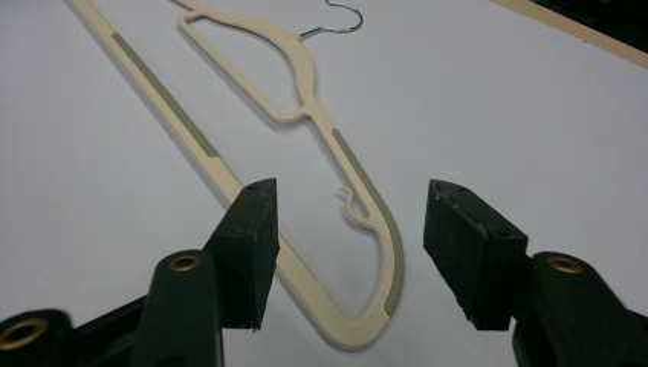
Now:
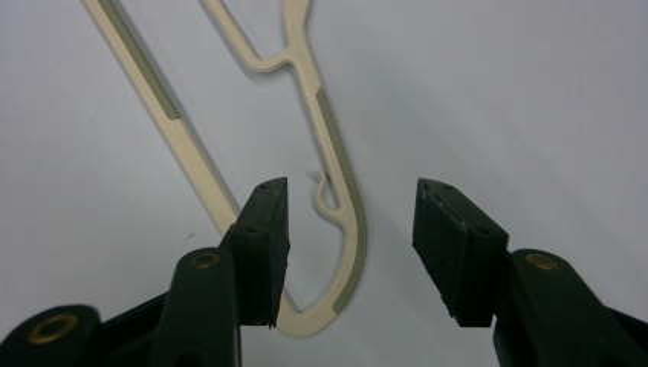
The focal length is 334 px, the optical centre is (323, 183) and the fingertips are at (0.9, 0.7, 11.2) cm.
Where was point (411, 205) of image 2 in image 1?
[423, 206]
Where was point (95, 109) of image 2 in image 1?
[138, 156]
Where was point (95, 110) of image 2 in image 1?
[138, 157]
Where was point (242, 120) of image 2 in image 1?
[271, 157]
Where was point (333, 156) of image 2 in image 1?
[355, 175]
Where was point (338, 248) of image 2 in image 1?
[376, 253]
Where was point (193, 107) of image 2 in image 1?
[227, 153]
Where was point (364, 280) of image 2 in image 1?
[407, 282]
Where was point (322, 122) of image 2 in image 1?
[340, 151]
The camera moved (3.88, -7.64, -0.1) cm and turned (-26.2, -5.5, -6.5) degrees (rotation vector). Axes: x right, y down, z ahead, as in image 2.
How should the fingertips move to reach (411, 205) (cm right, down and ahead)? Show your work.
Match in image 1: (423, 206)
Lens distortion: small
Corrected for the turn = (423, 206) rotated by (26.2, 5.5, 6.5) degrees = (474, 60)
Disparity in y = 60 - 205 = -145 px
Pixels from centre = 60 - 183 = -123 px
Depth = (focal length · move down - pixels from centre · move ahead) / disparity = (334 · (-7.64) - (-123) · (-0.1)) / (-145) = (-2551.76 - 12.3) / (-145) = -2564.06 / (-145) = 17.7 cm
Right of the camera = (x - centre x) · depth / focal length = (411 - 323) · 17.7 / 334 = 4.7 cm
Down from the camera = (y - centre y) · depth / focal length = (205 - 183) · 17.7 / 334 = 1.2 cm
Offset = (right, down, depth) - fingertips = (4.7, 1.2, 17.7) - (0.9, 0.7, 11.2) = (3.8, 0.5, 6.5) cm
Would closing now pinch that exact spot? no
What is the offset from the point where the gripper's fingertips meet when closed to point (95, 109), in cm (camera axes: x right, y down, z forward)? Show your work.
Match in image 1: (138, 156)
Lens distortion: small
Corrected for the turn = (138, 156) rotated by (26.2, 5.5, 6.5) degrees = (165, -33)
Disparity in y = -33 - 109 = -142 px
Pixels from centre = -33 - 183 = -216 px
Depth = (focal length · move down - pixels from centre · move ahead) / disparity = (334 · (-7.64) - (-216) · (-0.1)) / (-142) = (-2551.76 - 21.6) / (-142) = -2573.36 / (-142) = 18.1 cm
Right of the camera = (x - centre x) · depth / focal length = (95 - 323) · 18.1 / 334 = -12.4 cm
Down from the camera = (y - centre y) · depth / focal length = (109 - 183) · 18.1 / 334 = -4.0 cm
Offset = (right, down, depth) - fingertips = (-12.4, -4.0, 18.1) - (0.9, 0.7, 11.2) = (-13.3, -4.7, 6.9) cm
Would closing now pinch that exact spot? no
